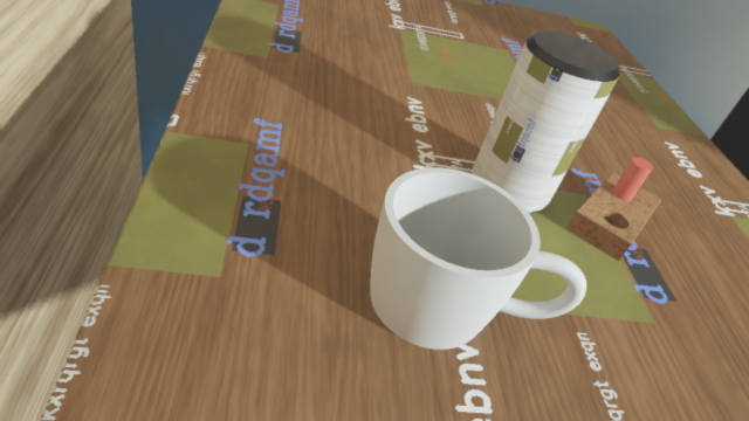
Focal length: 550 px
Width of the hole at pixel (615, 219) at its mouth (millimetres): 20
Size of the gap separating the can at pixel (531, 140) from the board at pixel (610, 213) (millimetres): 22
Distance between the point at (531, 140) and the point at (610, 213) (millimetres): 99
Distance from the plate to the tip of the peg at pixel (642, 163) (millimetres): 32
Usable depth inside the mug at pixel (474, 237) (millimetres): 64
